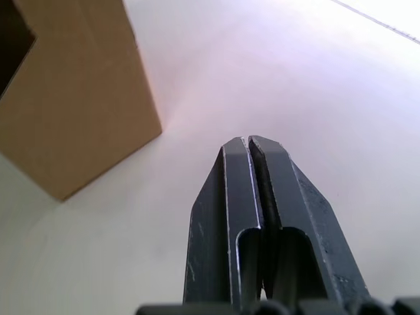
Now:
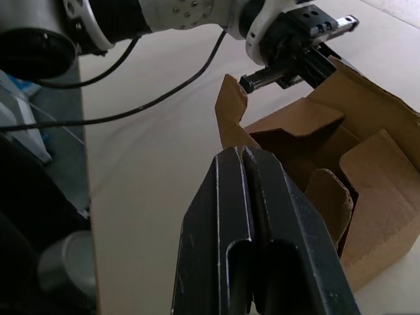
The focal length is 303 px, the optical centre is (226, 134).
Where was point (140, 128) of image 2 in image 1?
out of view
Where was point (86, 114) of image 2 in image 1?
out of view
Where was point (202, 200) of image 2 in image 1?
on the gripper
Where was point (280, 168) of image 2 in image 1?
on the gripper
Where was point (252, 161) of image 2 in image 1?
on the gripper
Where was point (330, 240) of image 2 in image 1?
on the gripper
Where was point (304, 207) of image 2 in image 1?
on the gripper
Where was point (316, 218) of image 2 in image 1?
on the gripper
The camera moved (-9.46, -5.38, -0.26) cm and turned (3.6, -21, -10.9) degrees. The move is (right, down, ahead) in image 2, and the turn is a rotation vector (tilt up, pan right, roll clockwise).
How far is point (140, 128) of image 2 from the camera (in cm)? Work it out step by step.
Same point in image 1: out of view, so can't triangulate
Depth by eye ≈ 32.1 cm
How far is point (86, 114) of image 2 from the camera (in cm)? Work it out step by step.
Same point in image 1: out of view, so can't triangulate
Depth by eye ≈ 35.1 cm
